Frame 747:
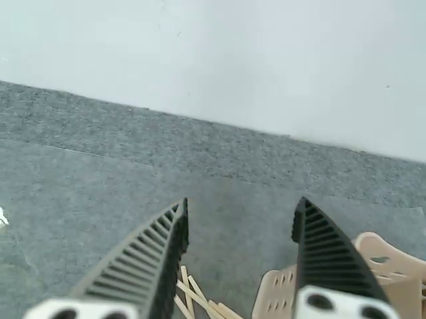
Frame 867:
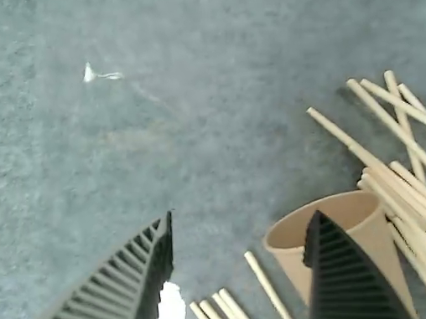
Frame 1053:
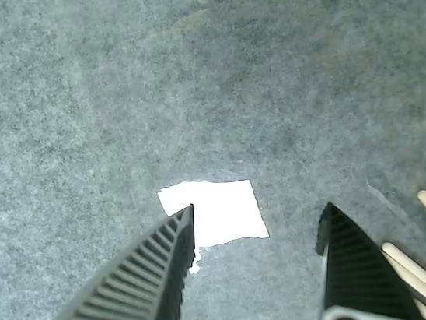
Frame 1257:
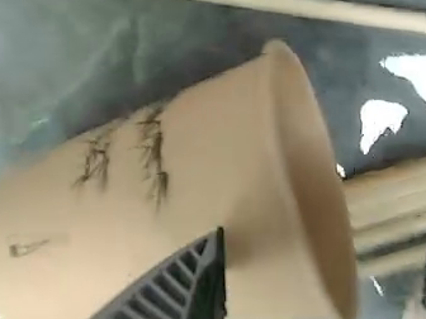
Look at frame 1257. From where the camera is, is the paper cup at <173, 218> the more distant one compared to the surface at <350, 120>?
No.
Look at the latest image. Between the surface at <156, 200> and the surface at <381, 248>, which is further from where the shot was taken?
The surface at <381, 248>.
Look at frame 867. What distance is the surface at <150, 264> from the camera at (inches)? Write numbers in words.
Four inches.
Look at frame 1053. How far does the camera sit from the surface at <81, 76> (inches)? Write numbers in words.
Seven inches.
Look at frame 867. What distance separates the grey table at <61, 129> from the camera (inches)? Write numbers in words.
Eleven inches.
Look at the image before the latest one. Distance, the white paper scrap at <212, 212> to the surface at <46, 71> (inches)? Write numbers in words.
Four inches.
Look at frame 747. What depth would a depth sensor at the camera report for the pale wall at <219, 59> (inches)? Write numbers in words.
Fourteen inches.
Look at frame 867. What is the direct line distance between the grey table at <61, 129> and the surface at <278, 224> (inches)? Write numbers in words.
Seven inches.
